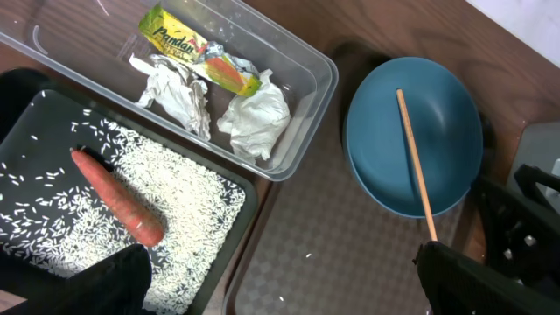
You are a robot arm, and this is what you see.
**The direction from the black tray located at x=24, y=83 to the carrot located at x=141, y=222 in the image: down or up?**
Down.

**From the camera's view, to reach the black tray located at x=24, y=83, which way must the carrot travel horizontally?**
Left.

